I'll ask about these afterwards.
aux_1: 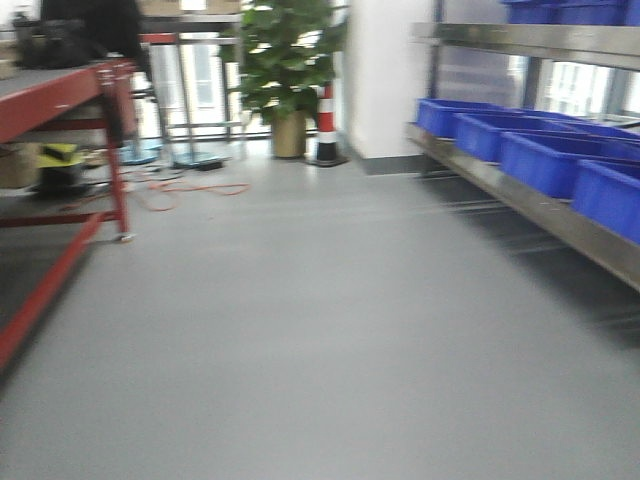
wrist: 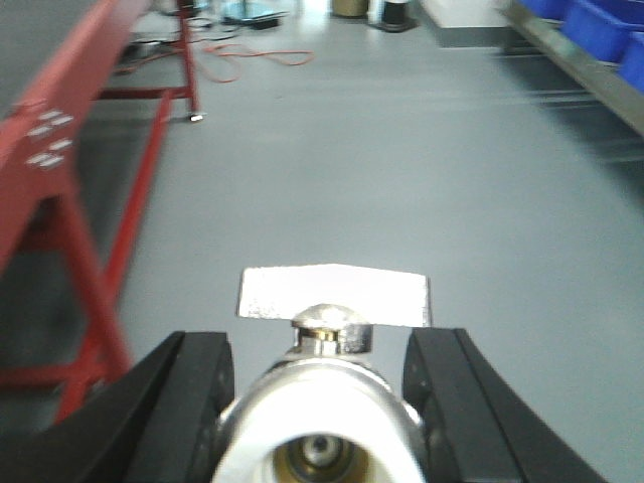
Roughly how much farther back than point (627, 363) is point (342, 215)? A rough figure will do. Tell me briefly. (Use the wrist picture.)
49 centimetres, approximately.
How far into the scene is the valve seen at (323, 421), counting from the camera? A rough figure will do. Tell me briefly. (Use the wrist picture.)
Maybe 9 centimetres.
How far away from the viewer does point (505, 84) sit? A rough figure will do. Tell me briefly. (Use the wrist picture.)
280 centimetres.
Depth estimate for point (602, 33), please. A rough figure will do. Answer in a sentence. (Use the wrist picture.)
Its depth is about 204 centimetres.
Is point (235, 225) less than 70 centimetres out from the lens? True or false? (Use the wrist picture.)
false
